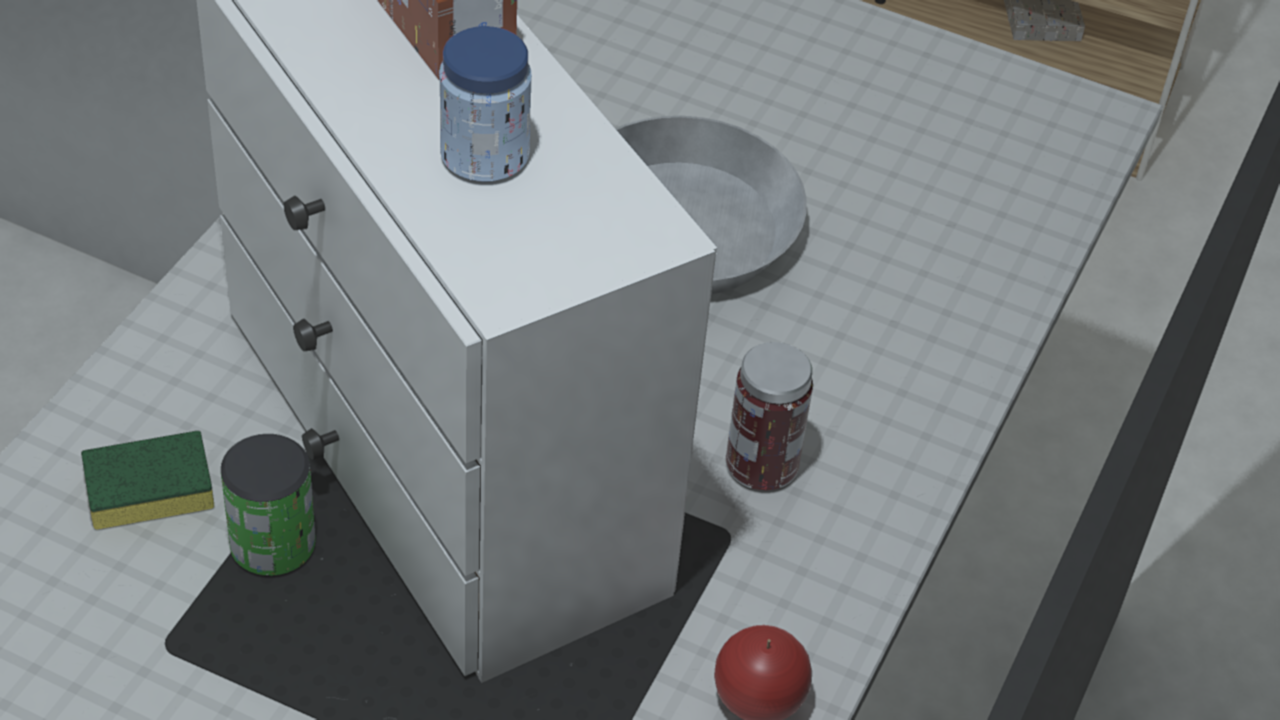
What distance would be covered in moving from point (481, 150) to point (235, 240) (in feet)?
1.492

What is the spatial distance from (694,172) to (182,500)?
657 millimetres

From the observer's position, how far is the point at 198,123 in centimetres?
301.1

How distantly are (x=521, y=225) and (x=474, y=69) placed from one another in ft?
0.395

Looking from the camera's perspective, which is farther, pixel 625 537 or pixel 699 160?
pixel 699 160

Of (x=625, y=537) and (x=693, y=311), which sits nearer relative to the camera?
(x=693, y=311)

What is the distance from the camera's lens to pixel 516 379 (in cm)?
158.3

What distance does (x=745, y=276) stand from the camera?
2142 millimetres

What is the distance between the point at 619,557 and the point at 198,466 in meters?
0.396

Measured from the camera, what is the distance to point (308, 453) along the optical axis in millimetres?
1916

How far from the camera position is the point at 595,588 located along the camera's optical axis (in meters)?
1.838

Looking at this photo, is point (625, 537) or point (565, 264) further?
point (625, 537)

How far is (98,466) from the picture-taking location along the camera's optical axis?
76.24 inches

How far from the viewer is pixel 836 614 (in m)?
1.916

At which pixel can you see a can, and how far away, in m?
(268, 504), 1.827 m

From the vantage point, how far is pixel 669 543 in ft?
6.078

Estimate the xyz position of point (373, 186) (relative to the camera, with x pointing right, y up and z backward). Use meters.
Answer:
(-0.197, 0.128, -1.633)

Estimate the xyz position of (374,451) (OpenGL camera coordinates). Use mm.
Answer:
(-221, -76, -1836)
